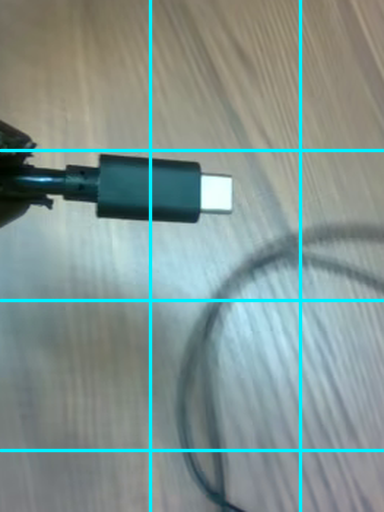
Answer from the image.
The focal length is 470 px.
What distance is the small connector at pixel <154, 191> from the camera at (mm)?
90 mm
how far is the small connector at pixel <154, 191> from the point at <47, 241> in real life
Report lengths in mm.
257 mm
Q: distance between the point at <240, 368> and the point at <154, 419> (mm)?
63 mm
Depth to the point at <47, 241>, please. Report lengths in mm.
329 mm
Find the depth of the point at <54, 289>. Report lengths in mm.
325 mm
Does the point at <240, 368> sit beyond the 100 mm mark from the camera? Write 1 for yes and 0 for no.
1
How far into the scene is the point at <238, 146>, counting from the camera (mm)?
340 mm
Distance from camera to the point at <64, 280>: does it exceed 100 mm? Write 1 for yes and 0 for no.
1
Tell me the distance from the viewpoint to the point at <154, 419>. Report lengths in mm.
316 mm
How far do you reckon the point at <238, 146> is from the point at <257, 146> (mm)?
14 mm
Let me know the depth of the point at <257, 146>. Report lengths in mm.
341 mm
